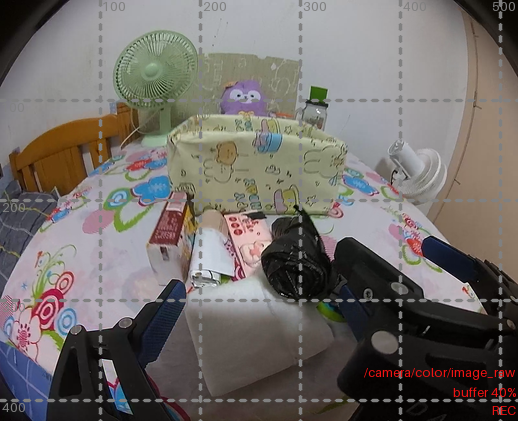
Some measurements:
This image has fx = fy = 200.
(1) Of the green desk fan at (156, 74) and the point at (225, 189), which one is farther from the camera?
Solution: The green desk fan at (156, 74).
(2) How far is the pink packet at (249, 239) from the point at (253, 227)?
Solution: 0.7 inches.
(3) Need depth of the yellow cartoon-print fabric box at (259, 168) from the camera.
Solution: 7.8 inches.
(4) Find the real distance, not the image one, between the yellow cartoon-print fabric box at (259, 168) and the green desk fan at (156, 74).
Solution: 15.0 inches.
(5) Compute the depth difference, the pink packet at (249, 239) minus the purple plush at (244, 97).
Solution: -11.8 inches.
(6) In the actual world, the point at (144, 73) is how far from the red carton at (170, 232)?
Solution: 16.9 inches.
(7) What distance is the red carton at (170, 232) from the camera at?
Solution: 5.1 inches.
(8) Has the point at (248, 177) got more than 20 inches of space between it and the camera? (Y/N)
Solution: N.
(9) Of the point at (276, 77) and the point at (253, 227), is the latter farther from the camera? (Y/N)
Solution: N.
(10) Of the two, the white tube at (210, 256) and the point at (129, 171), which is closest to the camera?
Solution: The white tube at (210, 256).
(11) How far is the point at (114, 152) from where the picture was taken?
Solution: 22.7 inches.
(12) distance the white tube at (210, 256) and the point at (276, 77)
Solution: 25.7 inches.
